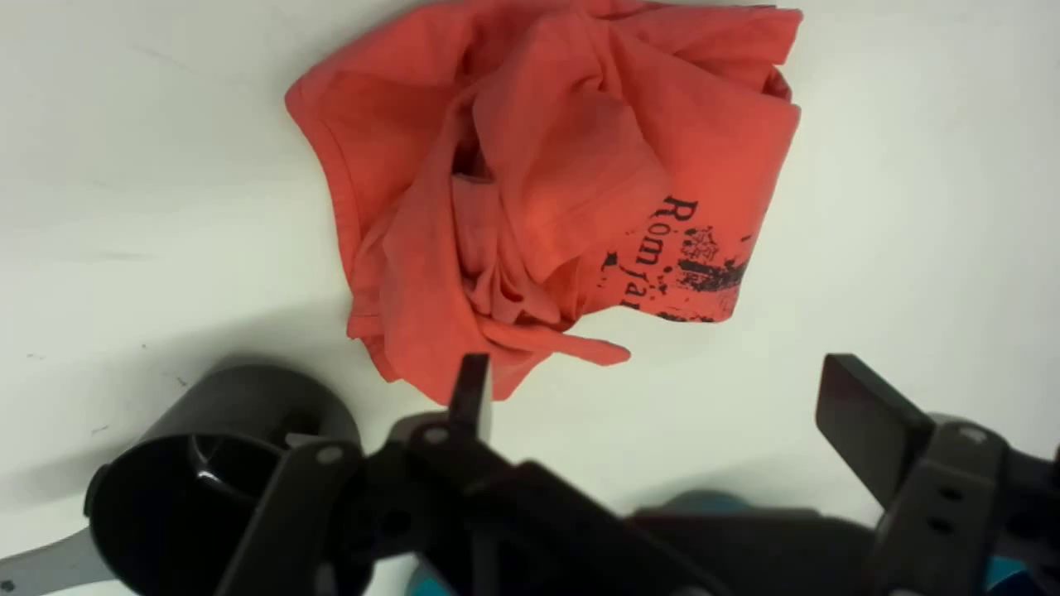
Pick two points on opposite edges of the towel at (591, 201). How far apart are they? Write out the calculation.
Real size ≈ 22.0 cm
Edges: (333, 201), (768, 201)
Size in pixels = 768 − 333 = 435 px
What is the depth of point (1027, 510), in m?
0.112
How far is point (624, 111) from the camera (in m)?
0.258
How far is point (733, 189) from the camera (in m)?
0.299
